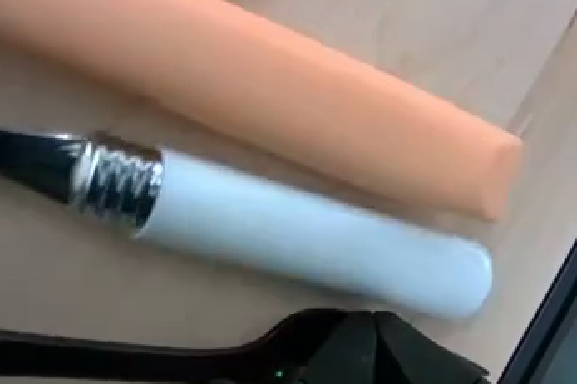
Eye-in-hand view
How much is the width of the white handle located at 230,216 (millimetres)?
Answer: Roughly 15 mm.
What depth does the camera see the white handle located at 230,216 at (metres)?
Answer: Close to 0.084 m.
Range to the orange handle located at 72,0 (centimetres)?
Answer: The camera is 6.5 cm from the orange handle located at 72,0.
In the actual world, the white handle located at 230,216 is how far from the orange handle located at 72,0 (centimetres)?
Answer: approx 3.5 cm
